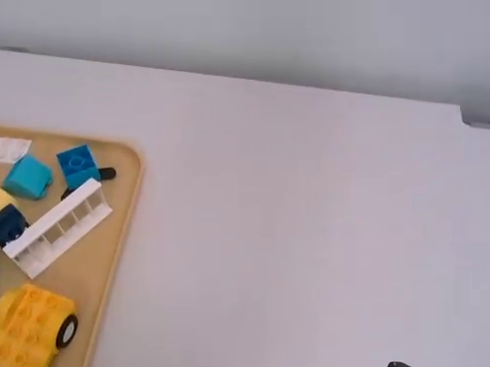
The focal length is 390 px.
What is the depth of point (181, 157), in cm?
40.4
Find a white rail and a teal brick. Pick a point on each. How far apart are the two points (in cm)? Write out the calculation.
White rail: pixel (58, 228), depth ≈ 34.0 cm
Teal brick: pixel (28, 178), depth ≈ 36.5 cm
Gap across the image ≈ 6.1 cm
Depth gap = 36.5 - 34.0 = 2.5 cm
Total distance = sqrt(gap across the image^2 + depth gap^2) = sqrt(6.1^2 + 2.5^2) = 6.6 cm
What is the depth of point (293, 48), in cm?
43.3
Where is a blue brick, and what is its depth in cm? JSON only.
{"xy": [78, 165], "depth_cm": 37.7}
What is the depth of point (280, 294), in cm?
33.7
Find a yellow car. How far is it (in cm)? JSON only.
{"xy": [33, 333], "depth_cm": 30.2}
